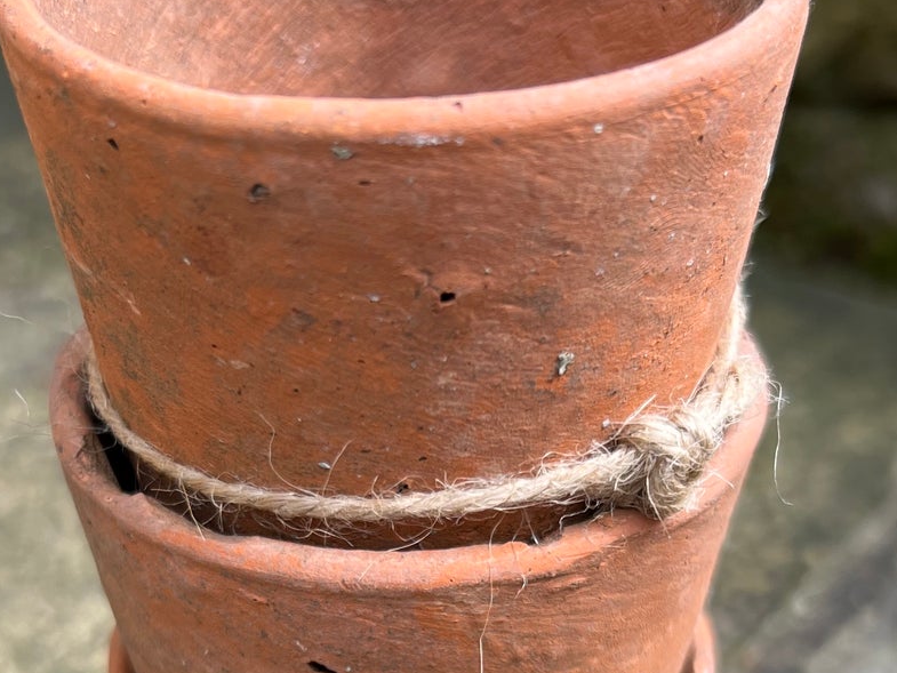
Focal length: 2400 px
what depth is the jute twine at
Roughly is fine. Maybe 0.27 metres.
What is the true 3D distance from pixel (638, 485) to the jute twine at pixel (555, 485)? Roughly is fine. 0.01 metres
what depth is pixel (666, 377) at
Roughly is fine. It's 0.28 metres away.
